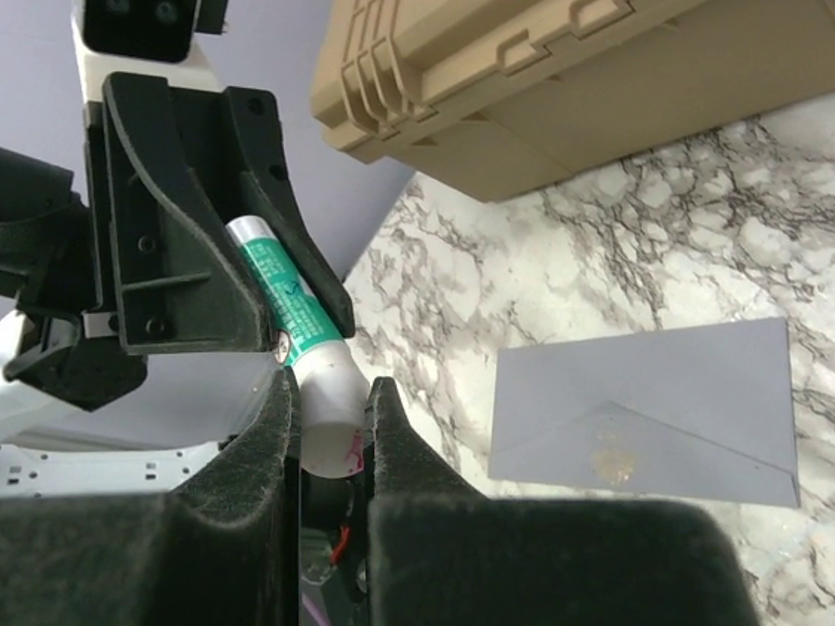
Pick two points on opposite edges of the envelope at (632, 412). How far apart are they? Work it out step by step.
Physical size ≈ 21.6 cm
Opposite edges: (495, 412), (792, 412)
Size in pixels = 792 - 495 = 297 px
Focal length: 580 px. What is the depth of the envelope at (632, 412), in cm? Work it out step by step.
Distance from the camera = focal length * physical size / size in pixels = 580 * 21.6 / 297 = 42.2 cm
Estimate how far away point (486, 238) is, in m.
0.573
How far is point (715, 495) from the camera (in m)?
0.351
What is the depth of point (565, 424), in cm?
44.7
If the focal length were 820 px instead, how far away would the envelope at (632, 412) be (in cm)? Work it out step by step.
Distance from the camera = focal length * physical size / size in pixels = 820 * 21.6 / 297 = 59.6 cm
